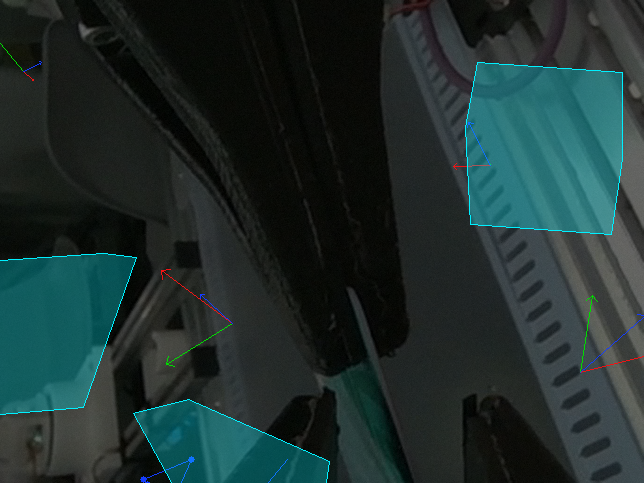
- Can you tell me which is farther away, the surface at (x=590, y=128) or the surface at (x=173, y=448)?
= surface at (x=173, y=448)
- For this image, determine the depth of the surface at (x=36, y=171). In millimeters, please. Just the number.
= 3344
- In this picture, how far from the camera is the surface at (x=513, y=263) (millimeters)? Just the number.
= 370
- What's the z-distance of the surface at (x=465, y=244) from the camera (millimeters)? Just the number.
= 406
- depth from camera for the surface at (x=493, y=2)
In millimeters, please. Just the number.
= 368
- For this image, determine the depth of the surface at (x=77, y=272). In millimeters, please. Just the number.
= 1628
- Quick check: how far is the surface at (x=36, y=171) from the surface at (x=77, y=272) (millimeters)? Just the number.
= 1903
